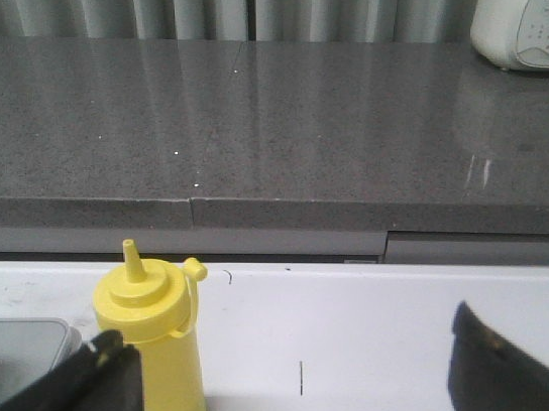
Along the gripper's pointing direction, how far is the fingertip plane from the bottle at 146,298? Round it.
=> 0.17 m forward.
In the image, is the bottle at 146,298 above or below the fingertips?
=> The bottle at 146,298 appears above the fingertips in the image.
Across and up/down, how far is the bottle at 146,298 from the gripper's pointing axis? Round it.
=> Go 0.09 m to the left and 0.08 m down.
